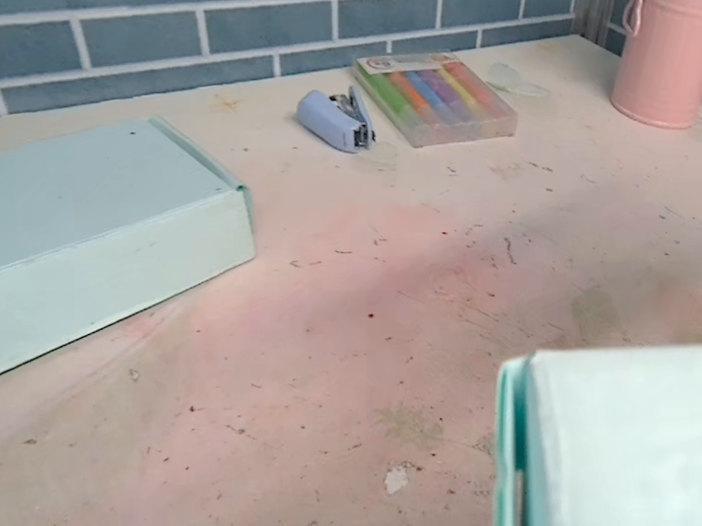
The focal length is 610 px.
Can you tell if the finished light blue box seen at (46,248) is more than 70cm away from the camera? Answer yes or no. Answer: no
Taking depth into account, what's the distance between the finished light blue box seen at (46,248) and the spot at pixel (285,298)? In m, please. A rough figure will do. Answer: Approximately 0.11m.
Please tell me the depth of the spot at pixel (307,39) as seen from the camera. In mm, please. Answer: Looks like 661mm.
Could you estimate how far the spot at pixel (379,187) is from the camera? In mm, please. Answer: Close to 472mm.
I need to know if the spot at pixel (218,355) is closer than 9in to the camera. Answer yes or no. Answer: no
